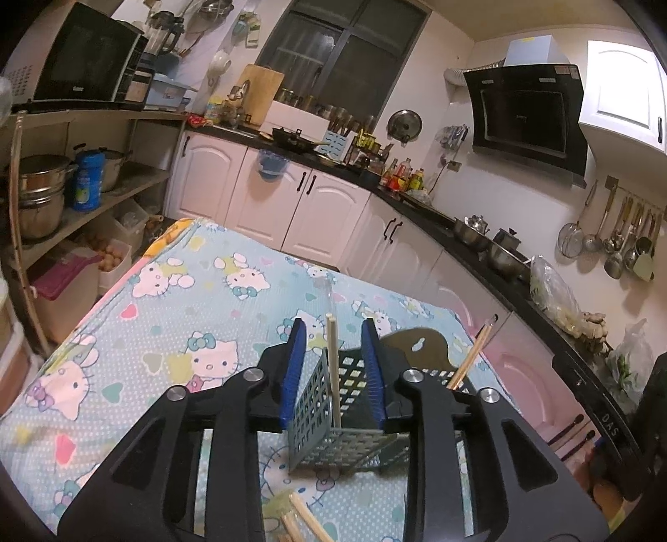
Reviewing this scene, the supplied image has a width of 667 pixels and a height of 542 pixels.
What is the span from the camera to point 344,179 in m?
1.54

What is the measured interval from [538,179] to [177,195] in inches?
82.97

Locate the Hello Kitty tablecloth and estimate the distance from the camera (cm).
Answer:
(175, 316), 29.7 cm

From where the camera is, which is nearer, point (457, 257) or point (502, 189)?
point (457, 257)

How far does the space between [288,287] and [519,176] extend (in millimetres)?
1444

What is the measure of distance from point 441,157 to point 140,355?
219.1cm

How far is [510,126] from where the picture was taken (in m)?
1.04

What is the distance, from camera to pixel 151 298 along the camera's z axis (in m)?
0.30

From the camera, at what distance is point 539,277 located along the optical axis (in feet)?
1.69

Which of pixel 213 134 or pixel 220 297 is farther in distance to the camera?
pixel 213 134

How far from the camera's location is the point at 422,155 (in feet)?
6.64

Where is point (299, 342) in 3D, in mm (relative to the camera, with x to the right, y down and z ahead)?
(-14, 32, 105)

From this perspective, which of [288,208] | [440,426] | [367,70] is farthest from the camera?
[367,70]

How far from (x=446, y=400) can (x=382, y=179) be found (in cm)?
203.8

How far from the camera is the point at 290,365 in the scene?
0.286 ft

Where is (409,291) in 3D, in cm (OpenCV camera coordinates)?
(31.8, 10.4, 103.5)

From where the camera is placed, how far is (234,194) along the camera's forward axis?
143.6 cm

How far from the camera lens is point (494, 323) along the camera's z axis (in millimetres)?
615
